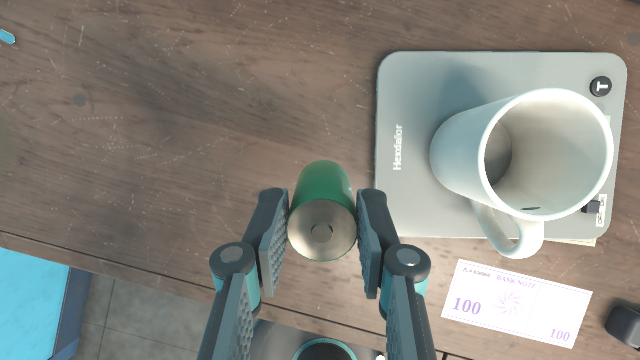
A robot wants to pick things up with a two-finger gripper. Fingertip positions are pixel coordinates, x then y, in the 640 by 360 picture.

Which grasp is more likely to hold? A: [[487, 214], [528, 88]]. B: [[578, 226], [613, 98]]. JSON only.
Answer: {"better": "A", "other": "slips"}

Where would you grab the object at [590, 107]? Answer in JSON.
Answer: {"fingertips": [[507, 218], [520, 88]]}

